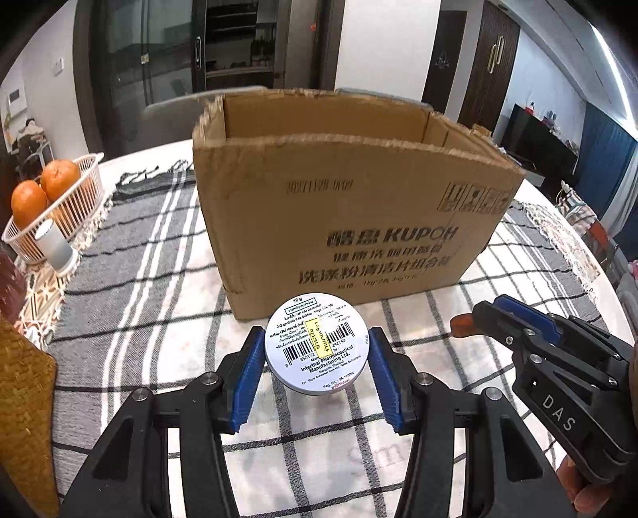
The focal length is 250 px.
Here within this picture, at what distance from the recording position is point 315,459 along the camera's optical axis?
0.436 feet

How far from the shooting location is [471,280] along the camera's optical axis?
25.3cm

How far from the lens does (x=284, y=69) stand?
113.3 centimetres

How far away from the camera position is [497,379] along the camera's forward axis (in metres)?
0.173

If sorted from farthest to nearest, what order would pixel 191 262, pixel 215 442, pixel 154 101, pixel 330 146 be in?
pixel 154 101 > pixel 191 262 > pixel 330 146 > pixel 215 442

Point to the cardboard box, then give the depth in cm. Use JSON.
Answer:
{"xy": [351, 214], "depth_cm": 13.1}

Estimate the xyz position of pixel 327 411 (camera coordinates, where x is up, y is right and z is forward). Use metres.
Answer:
(-0.103, 0.008, 0.158)

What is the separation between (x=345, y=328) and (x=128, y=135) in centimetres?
177.5

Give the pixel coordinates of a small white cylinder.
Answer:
(55, 247)

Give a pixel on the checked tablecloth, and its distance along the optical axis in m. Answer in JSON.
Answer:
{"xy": [160, 318], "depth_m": 0.190}

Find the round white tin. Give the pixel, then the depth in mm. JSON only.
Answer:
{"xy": [318, 342], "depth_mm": 107}

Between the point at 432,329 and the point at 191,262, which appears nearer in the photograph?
the point at 432,329

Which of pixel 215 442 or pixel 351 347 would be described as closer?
pixel 215 442

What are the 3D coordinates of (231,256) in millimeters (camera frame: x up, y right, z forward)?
(9, -49, 136)

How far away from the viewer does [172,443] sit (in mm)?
123

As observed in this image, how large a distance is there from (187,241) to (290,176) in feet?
0.664

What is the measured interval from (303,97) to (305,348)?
21.6 centimetres

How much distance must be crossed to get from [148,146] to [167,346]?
0.569 m

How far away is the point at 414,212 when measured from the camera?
0.457 ft

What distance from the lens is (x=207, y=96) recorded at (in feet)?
1.486

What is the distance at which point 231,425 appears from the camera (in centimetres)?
6.3
